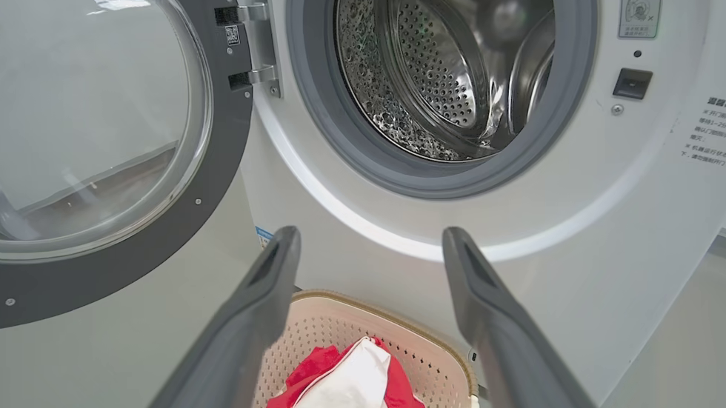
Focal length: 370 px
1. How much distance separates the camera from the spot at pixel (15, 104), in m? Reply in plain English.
Measured from the camera, the spot at pixel (15, 104) is 0.287 m away.
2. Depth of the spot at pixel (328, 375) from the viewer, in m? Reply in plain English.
Measured from the camera, the spot at pixel (328, 375) is 0.428 m away.
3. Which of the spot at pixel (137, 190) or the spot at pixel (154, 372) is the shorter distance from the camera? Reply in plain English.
For the spot at pixel (137, 190) versus the spot at pixel (154, 372), closer to the camera is the spot at pixel (137, 190).
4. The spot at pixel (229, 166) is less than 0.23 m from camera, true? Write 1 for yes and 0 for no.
0
